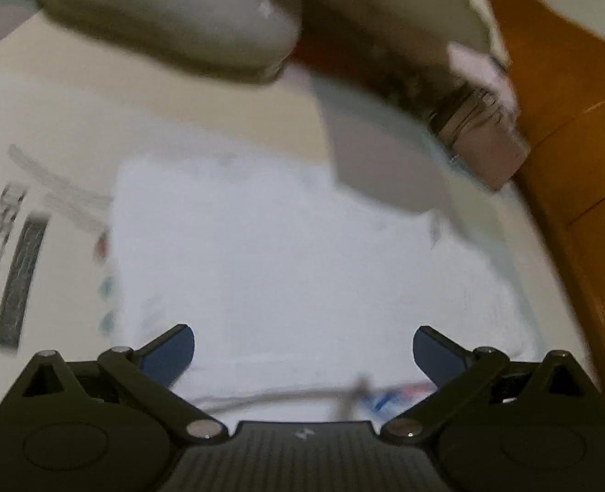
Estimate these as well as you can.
[request] does the spot at (447,267) sit closer to the lens than the spot at (170,217) does
Return a boolean.
[reply] False
[request] Straight-line distance, the spot at (287,236) to the spot at (342,247)? Tell me briefly.
[reply] Close to 4.5 cm.
[request] Which is closer to where the photo was taken from, the spot at (287,236) or the spot at (238,312)? Tell me briefly.
[reply] Going with the spot at (238,312).
[request] What's the depth of the spot at (285,91) in this frame? Tell me briefly.
[reply] The depth is 34.5 cm.
[request] Check: the spot at (413,164) nearer than 93 cm to camera? Return a boolean.
[reply] True
[request] What's the 3D distance the spot at (447,267) to the spot at (238,312)? Tell me briefly.
[reply] Around 22.1 cm.
[request] what depth is the spot at (342,247) at
Tell me briefly.
[reply] Roughly 23.9 cm.
